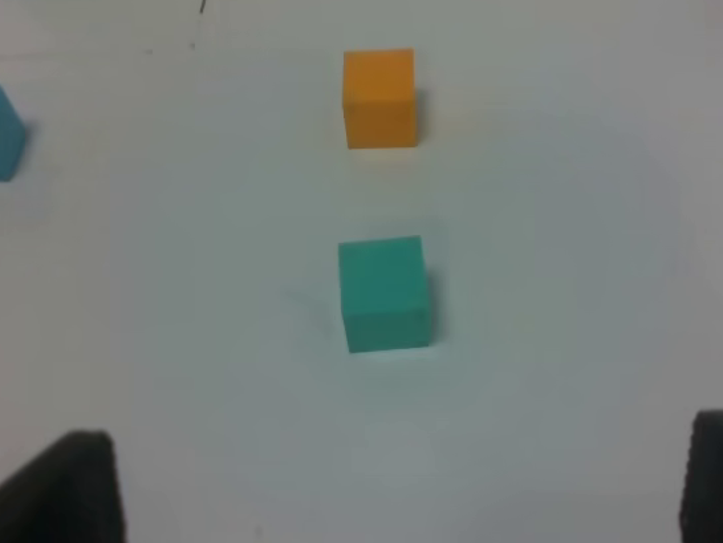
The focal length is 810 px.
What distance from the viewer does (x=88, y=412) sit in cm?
39.1

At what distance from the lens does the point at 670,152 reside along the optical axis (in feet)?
1.524

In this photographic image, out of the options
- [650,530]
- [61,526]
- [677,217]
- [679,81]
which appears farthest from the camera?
[679,81]

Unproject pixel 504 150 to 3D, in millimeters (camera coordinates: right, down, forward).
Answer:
(84, -71, 472)

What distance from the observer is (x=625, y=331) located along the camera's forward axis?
400 millimetres

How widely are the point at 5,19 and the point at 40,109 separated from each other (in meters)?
0.101

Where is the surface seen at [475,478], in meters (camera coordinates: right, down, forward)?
(0.051, 0.092, 0.362)

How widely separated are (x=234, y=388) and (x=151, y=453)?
0.155ft

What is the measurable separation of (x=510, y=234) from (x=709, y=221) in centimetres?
10.6

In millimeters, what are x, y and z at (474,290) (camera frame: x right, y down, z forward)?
(59, 10, 418)

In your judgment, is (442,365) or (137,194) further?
(137,194)

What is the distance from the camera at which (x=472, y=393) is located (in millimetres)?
385

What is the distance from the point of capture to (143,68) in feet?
1.737

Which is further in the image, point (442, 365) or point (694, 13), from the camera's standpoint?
point (694, 13)

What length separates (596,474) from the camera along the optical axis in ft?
1.182

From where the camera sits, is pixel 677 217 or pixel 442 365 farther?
pixel 677 217

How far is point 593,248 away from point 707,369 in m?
0.083

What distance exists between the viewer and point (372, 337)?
38.8cm

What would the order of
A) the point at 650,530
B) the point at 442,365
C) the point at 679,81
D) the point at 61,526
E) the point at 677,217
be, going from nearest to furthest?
1. the point at 61,526
2. the point at 650,530
3. the point at 442,365
4. the point at 677,217
5. the point at 679,81

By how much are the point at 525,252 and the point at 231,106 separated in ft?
0.678

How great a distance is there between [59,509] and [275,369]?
11.79 inches

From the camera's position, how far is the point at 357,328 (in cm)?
38.0

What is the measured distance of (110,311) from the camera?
42.3cm
